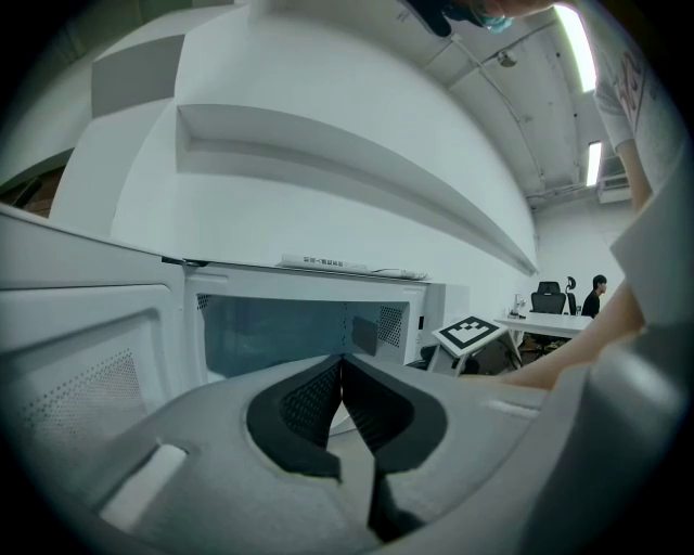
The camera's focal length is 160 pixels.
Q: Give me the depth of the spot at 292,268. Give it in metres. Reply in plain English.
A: In this image, the depth of the spot at 292,268 is roughly 0.184 meters.
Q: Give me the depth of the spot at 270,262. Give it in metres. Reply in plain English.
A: In this image, the depth of the spot at 270,262 is roughly 0.480 meters.
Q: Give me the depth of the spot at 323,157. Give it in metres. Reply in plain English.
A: In this image, the depth of the spot at 323,157 is roughly 0.551 meters.
